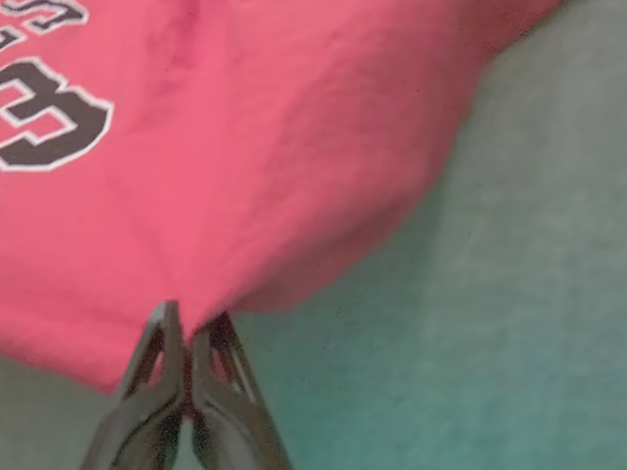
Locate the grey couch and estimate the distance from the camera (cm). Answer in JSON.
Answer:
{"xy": [624, 271], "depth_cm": 14.2}

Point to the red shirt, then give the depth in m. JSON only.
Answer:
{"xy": [265, 88], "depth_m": 0.138}

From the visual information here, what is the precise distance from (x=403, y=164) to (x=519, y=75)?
0.060 metres

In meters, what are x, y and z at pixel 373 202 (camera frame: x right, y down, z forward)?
(0.013, -0.008, 0.132)

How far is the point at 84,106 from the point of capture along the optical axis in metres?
0.178

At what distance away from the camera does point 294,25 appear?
0.497 feet

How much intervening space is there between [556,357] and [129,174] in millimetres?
118

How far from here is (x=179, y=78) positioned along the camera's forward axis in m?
0.183

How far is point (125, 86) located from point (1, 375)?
0.110 metres

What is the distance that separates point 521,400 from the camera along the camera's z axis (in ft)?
0.438

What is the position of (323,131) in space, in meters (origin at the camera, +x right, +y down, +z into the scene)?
(0.002, -0.024, 0.130)

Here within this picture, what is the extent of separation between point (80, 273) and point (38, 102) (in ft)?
0.298

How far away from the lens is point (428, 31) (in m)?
0.151

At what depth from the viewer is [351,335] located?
147 millimetres

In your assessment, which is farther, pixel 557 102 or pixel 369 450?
pixel 557 102

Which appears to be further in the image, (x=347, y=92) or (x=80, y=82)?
(x=80, y=82)

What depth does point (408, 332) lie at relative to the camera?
145 mm

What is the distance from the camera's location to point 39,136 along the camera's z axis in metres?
0.170
